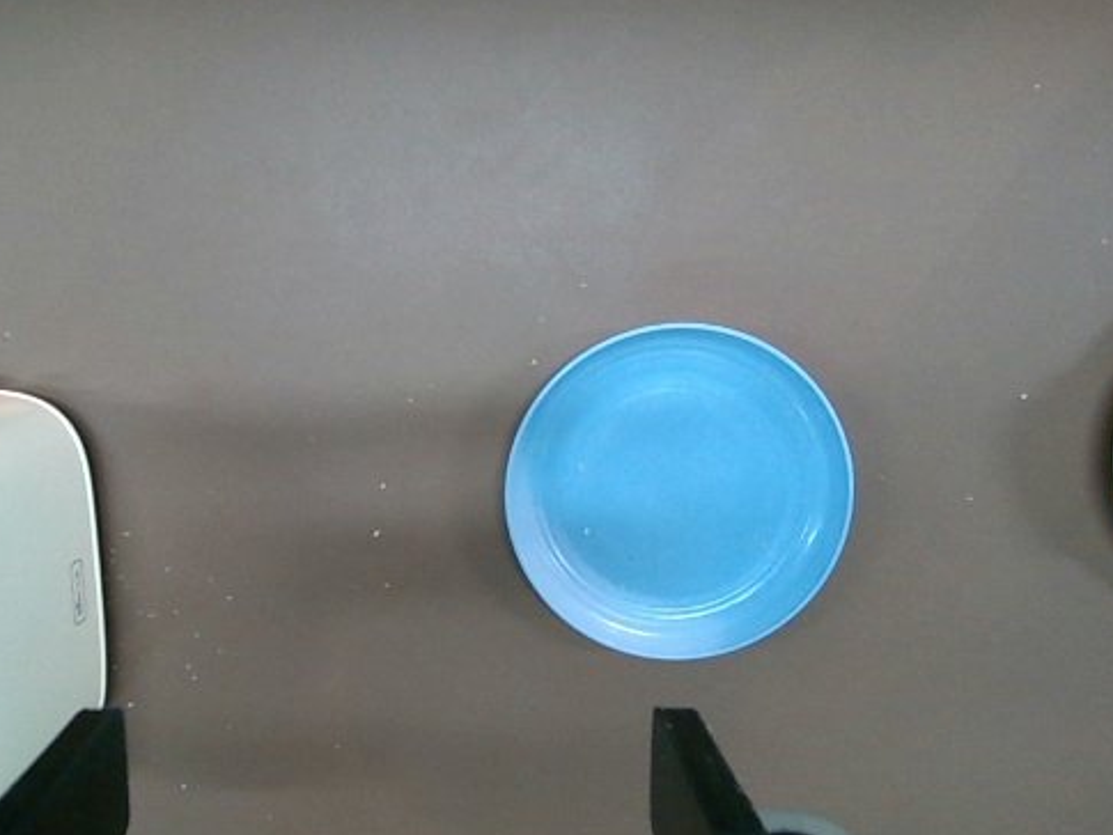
Q1. Judging by the image, how wide do you think the blue plate is? Answer in centimetres.
A1. Roughly 19.8 cm.

Q2. Please report the distance between the lens and the blue plate. Answer in centimetres.
A2. Roughly 52.4 cm.

